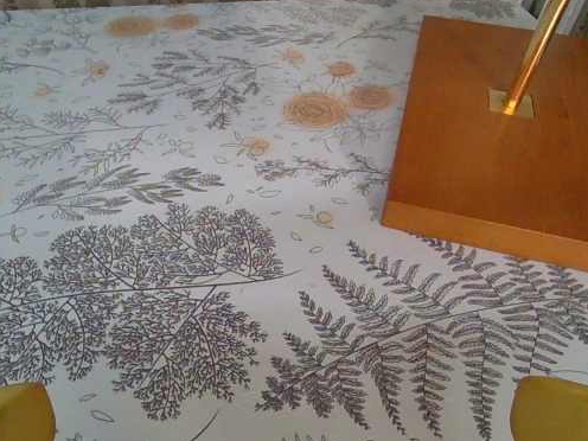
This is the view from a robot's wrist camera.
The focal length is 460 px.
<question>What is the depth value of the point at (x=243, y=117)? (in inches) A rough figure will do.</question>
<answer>11 inches</answer>
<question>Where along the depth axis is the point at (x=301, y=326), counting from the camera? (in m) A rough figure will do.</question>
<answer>0.19 meters</answer>
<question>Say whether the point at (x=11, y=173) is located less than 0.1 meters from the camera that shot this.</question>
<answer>no</answer>
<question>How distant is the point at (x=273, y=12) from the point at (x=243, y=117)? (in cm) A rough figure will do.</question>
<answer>15 centimeters</answer>
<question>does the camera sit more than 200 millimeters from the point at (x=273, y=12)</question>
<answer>yes</answer>
